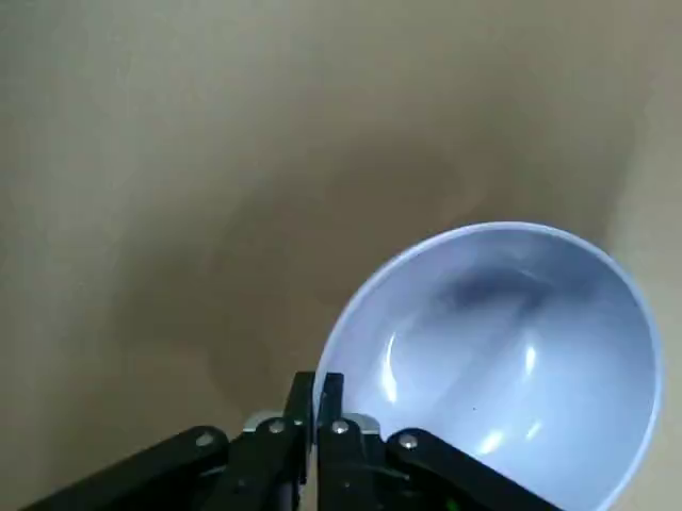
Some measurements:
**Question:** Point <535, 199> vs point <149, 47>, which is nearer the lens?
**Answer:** Point <149, 47>

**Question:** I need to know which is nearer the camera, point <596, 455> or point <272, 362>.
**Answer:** Point <596, 455>

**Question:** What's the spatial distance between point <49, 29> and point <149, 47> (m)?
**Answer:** 0.039 meters

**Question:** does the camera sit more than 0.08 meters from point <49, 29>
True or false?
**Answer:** True

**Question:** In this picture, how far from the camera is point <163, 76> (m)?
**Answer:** 0.171 meters

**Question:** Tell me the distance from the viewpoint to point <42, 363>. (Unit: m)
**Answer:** 0.183 meters

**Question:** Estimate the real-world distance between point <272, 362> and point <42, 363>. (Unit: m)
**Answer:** 0.102 meters

